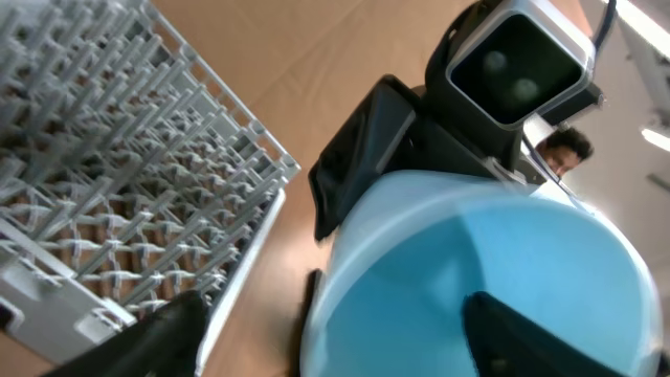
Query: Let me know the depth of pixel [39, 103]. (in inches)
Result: About 16.8 in from the camera.
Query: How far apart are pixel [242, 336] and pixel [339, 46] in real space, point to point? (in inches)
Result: The distance is about 26.9 in.
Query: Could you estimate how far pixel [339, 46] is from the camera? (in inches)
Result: Its depth is about 33.2 in.
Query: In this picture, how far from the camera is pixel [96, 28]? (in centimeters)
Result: Approximately 54.6 cm.
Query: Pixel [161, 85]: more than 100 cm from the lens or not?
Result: no
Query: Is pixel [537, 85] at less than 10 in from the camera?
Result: yes
